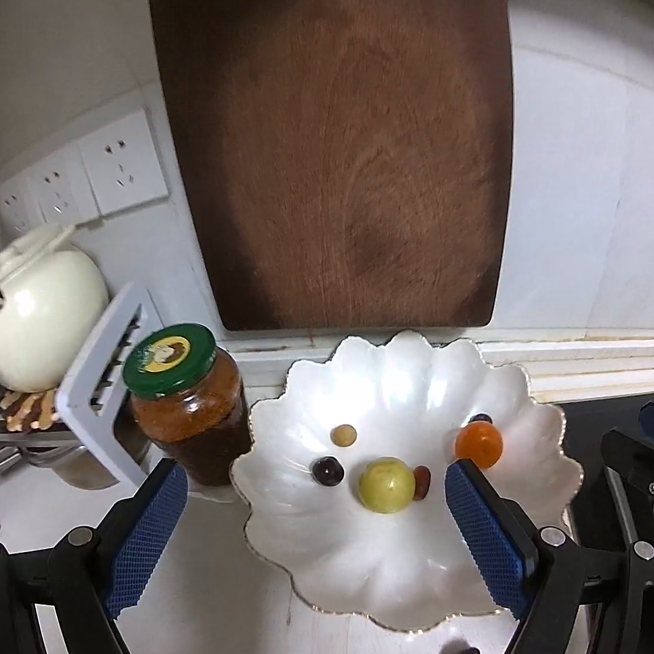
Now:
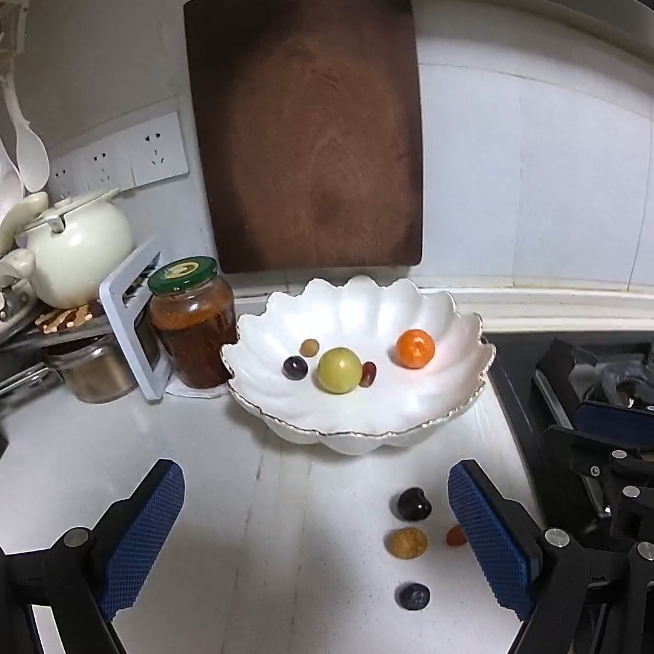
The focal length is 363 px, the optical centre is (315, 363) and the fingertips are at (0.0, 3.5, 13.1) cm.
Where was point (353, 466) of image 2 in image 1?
[402, 631]
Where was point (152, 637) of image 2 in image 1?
out of view
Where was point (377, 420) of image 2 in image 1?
[432, 553]
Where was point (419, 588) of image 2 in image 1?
out of view
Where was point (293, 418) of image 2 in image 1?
[327, 553]
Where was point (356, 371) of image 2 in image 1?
[407, 487]
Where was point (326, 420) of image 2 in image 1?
[369, 553]
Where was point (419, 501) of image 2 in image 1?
out of view
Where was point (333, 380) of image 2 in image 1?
[377, 500]
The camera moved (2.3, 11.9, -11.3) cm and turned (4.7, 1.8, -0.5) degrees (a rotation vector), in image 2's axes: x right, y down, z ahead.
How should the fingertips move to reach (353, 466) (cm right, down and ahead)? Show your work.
In image 1: (402, 631)
Lens distortion: too large to triangulate
Depth: about 32.9 cm
Right of the camera: about 3.5 cm
Down from the camera: about 9.6 cm
From the fingertips = (right, down, depth) - fingertips = (3.5, 9.6, 32.9) - (0.0, 3.5, 13.1) = (3.5, 6.1, 19.8) cm
Would closing now pinch that exact spot? no
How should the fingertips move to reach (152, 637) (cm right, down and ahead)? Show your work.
In image 1: out of view, so can't triangulate
Depth: about 20.3 cm
Right of the camera: about -12.9 cm
Down from the camera: about 21.6 cm
From the fingertips = (right, down, depth) - fingertips = (-12.9, 21.6, 20.3) - (0.0, 3.5, 13.1) = (-12.9, 18.1, 7.2) cm
Would closing now pinch that exact spot? no
